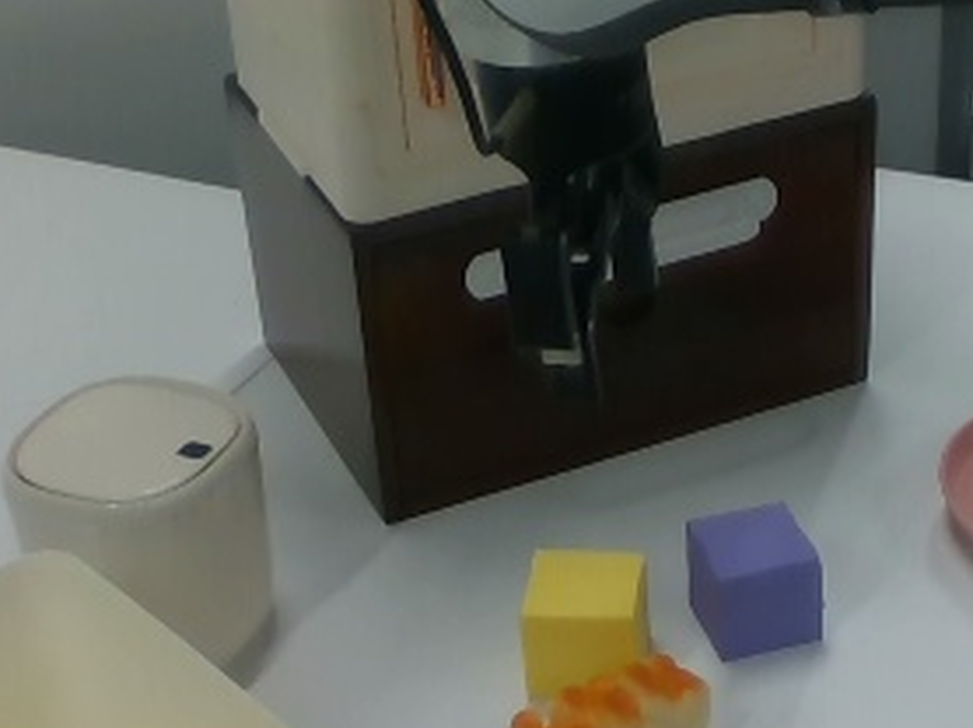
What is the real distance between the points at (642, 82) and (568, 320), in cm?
10.7
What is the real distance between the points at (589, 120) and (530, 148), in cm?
3.0
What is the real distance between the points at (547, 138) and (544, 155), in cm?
0.9
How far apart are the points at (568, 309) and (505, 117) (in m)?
0.087
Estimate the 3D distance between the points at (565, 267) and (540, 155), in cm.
4.9
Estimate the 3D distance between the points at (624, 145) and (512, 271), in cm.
7.2
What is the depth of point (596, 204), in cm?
94.2
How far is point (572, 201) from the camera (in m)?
0.924
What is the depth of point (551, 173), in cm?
91.9
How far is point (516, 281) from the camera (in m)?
0.919
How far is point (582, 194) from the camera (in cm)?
93.2
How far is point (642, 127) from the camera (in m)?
0.922
